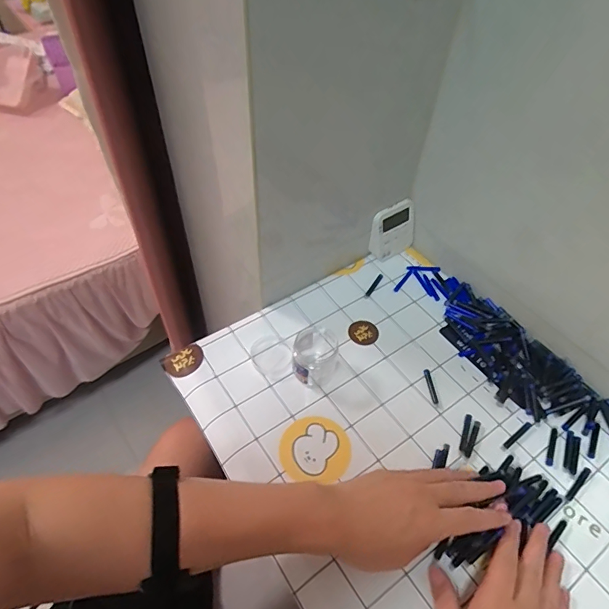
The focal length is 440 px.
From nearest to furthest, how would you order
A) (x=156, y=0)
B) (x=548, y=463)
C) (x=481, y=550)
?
(x=481, y=550) → (x=548, y=463) → (x=156, y=0)

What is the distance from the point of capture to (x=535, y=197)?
519 mm

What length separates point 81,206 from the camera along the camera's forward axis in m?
1.126

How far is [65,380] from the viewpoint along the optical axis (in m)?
1.081

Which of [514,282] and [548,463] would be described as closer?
[548,463]

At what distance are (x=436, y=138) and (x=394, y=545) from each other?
1.621ft

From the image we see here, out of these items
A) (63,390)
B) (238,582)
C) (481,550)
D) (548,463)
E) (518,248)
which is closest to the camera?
(481,550)

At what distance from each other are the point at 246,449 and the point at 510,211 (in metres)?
0.431

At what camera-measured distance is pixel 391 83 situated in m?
0.534

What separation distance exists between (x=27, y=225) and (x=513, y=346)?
1029 millimetres

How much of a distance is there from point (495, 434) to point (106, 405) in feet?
3.726

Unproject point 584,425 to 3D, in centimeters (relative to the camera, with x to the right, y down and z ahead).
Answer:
(33.0, 14.2, 52.0)

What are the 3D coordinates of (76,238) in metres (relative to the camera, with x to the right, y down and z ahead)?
(-0.541, -0.155, 1.044)

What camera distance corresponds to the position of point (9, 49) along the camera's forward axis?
1.364 meters

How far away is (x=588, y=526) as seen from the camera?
0.453 m

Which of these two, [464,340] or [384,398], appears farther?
[464,340]

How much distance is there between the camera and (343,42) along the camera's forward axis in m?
0.459

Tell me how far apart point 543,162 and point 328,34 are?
0.276m

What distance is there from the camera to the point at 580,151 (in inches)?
18.06

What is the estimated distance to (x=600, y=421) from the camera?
1.722 feet

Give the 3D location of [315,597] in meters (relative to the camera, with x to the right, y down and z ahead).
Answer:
(0.010, 0.271, 0.408)

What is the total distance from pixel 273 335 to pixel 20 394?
2.614 feet
